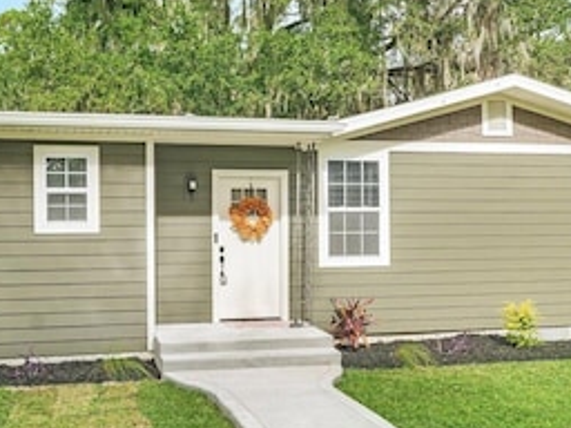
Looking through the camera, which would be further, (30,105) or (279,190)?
(30,105)

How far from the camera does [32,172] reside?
778 centimetres

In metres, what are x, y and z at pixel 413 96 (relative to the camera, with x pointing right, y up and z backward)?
(3.39, 3.11, -19.86)

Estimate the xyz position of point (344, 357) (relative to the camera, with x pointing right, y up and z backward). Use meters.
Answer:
(0.64, -1.57, -8.10)

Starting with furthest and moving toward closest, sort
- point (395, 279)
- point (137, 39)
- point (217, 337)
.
1. point (137, 39)
2. point (395, 279)
3. point (217, 337)

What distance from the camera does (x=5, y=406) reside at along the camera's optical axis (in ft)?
20.4

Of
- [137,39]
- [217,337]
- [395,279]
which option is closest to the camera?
[217,337]

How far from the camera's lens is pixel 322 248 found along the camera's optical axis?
886cm

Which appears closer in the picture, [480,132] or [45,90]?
[480,132]

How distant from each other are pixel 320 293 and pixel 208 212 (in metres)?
1.66

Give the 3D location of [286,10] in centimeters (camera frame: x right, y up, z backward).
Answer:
(1, 499, -1822)

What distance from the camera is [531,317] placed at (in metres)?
8.87

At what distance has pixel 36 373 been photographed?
7334 mm

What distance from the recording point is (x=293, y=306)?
8.87 metres

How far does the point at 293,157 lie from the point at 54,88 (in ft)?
32.8

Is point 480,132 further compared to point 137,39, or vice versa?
point 137,39

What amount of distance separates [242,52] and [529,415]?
12.7 m

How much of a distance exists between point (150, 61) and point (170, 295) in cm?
959

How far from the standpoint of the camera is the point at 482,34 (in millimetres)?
18491

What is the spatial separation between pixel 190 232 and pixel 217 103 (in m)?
8.80

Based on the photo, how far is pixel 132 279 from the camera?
8.04 m

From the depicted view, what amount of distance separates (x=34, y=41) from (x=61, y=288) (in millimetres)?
10974

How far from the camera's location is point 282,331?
7929 mm
